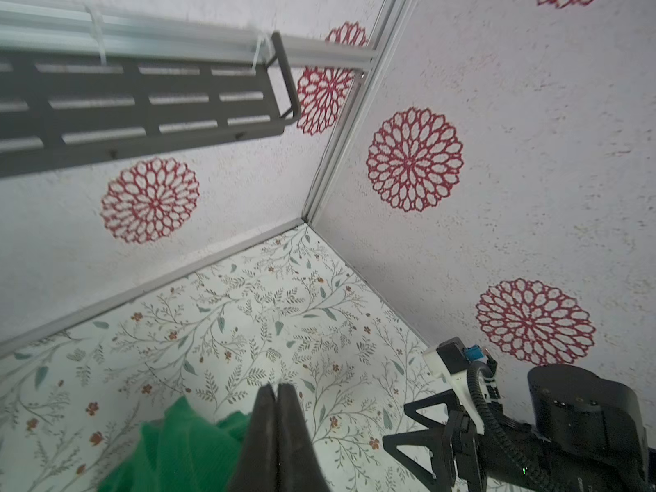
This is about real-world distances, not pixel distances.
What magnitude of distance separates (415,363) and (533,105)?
1.612ft

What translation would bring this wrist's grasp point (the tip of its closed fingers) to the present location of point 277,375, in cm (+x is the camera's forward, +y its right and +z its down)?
(40.9, -7.9, 17.4)

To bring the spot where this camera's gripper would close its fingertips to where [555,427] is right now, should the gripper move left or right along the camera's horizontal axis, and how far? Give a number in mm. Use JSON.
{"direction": "right", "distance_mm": 224}

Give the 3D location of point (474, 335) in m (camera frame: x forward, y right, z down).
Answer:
(0.689, 0.318, 0.190)

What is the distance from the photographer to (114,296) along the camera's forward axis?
462 millimetres

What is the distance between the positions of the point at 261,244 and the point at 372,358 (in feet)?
1.171

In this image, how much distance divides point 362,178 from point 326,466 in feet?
1.891

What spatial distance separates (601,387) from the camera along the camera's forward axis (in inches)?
11.80

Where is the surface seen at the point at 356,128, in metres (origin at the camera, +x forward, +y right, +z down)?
(0.687, 0.061, -0.267)

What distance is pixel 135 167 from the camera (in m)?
0.370

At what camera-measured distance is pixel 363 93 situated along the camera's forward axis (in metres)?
0.637

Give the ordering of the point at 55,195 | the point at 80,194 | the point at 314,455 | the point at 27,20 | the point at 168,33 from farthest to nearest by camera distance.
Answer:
the point at 80,194, the point at 55,195, the point at 168,33, the point at 27,20, the point at 314,455

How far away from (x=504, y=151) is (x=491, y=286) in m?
0.251

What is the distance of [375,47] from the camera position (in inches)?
23.02

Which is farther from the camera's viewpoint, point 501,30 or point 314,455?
point 501,30

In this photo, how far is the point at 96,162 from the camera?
0.761 feet

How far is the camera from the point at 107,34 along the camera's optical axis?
23.4 centimetres

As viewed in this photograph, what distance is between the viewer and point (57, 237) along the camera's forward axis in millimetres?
339

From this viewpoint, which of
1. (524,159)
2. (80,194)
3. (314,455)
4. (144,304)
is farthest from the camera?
(524,159)

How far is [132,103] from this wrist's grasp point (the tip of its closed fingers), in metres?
0.315

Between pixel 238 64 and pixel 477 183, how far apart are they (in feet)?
1.565

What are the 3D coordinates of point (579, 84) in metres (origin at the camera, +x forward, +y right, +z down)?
(0.469, 0.354, -0.218)

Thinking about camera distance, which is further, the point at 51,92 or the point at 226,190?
the point at 226,190

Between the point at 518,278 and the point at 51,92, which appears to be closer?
the point at 51,92

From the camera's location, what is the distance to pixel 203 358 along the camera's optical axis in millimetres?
462

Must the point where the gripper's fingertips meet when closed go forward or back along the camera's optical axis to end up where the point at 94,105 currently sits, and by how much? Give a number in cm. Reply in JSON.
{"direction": "forward", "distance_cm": 13.9}

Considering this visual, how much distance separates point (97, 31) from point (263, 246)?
50.5 centimetres
